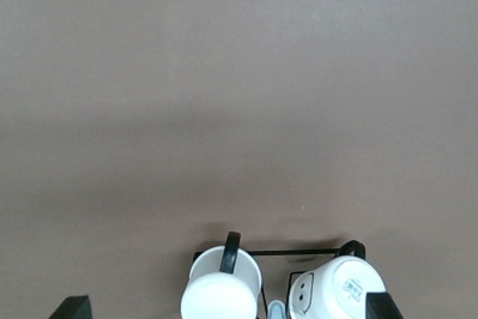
On the wrist cam picture, the cup at column 218, row 305 is away from where the fingers aim, vertically, by 17.0 cm down.
Along the gripper's pointing direction, the cup at column 218, row 305 lies ahead of the fingertips by 33.0 cm.
The off-center distance of the cup at column 218, row 305 from the gripper centerline is 3.2 cm left.
